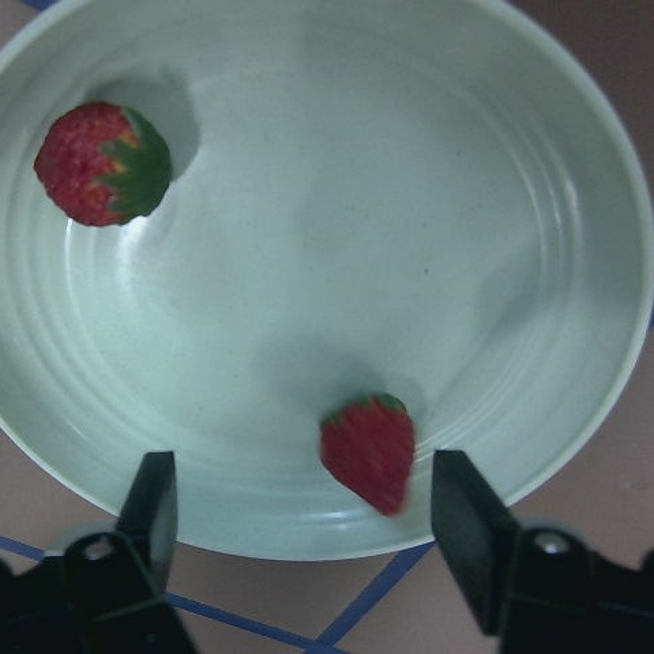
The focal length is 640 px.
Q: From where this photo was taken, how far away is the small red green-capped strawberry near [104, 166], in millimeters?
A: 154 millimeters
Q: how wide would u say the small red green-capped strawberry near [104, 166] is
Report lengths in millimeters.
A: 32 millimeters
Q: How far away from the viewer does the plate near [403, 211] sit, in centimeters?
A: 17.7 centimeters
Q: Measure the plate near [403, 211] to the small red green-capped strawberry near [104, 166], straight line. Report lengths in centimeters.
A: 8.1 centimeters
